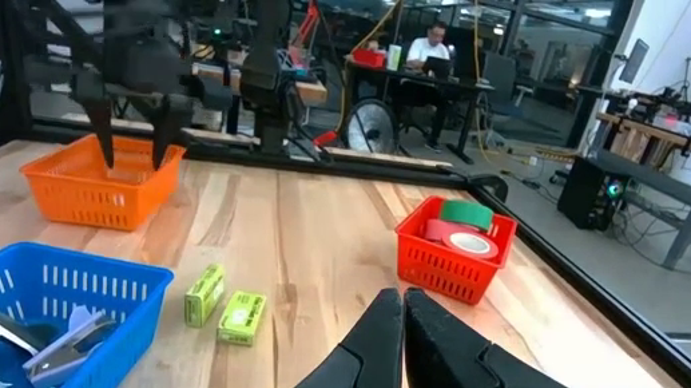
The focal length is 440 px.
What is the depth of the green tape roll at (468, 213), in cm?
51.9
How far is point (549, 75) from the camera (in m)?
3.844
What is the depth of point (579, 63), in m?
3.764
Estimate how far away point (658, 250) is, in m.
3.031
